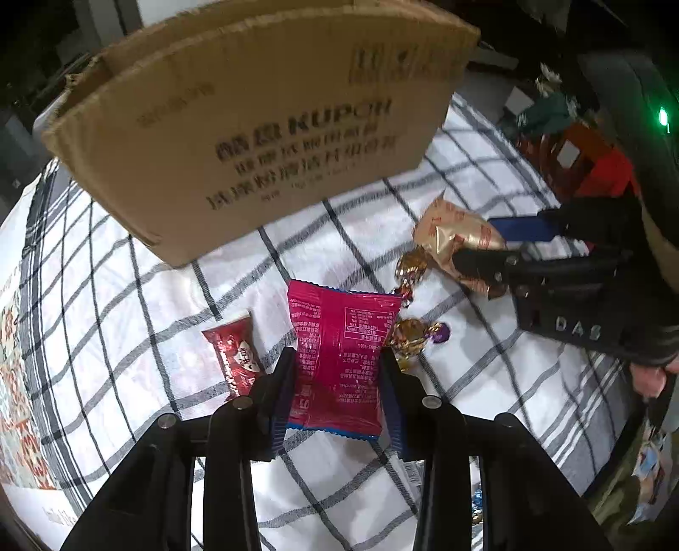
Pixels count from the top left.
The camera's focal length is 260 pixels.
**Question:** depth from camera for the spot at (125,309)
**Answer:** about 163 millimetres

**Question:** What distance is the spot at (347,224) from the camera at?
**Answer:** about 197 millimetres

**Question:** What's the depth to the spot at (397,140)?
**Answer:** about 162 millimetres

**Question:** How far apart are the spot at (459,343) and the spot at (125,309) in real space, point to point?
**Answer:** about 266 millimetres

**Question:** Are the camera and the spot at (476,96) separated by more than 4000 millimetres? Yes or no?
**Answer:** no

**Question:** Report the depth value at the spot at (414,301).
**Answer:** about 182 millimetres

